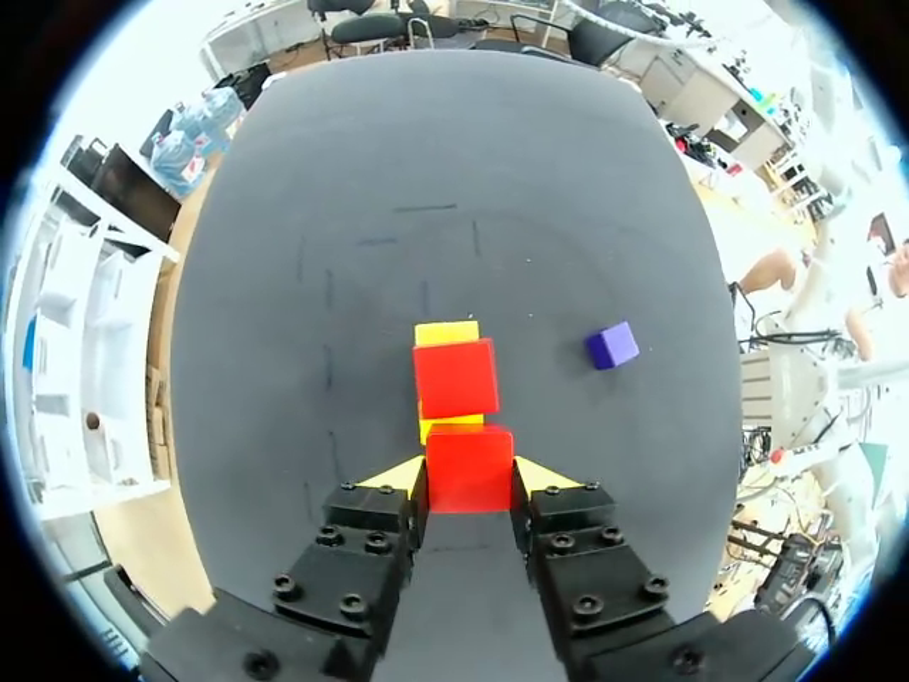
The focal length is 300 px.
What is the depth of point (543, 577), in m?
0.052
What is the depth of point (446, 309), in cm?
24.1
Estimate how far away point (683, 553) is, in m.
0.223
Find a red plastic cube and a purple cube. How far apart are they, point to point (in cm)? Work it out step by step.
Red plastic cube: pixel (456, 372), depth ≈ 11.7 cm
Purple cube: pixel (611, 347), depth ≈ 21.7 cm
Offset across the image ≈ 11.8 cm
Depth offset = 21.7 - 11.7 = 10.0 cm
Distance = √(offset across the image² + depth offset²) = √(11.8² + 10.0²) = 15.5 cm
